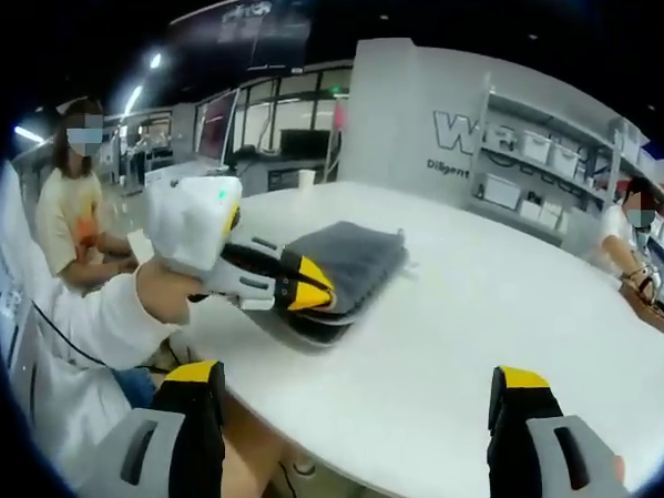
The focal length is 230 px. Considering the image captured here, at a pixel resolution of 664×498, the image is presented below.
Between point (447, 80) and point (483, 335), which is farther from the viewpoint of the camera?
point (447, 80)

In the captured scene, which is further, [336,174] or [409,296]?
[336,174]

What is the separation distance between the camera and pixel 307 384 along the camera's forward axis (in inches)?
7.87

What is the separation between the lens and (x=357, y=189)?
3.774 ft

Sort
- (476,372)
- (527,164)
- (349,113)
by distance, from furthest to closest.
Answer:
(349,113) > (527,164) > (476,372)

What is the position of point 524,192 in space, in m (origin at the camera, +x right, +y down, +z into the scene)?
(2.164, -0.685, 1.945)

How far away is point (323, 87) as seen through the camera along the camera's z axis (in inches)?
130.07

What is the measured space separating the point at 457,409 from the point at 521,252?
71.0 cm

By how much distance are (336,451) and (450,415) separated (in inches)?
4.56

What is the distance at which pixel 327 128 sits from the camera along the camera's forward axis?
3.531 metres

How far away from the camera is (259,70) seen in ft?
1.729

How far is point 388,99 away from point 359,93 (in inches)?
14.96

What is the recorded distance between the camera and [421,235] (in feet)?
2.025

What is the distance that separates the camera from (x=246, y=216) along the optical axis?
0.619 meters

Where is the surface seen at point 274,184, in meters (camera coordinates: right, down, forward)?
(-0.617, -0.685, 2.388)

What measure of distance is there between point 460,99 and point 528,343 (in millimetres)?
2874

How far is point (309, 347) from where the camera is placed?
0.244 m

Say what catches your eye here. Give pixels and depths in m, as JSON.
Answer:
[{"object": "folded grey towel", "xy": [355, 256], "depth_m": 0.392}, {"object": "round white table", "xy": [482, 317], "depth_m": 0.305}]
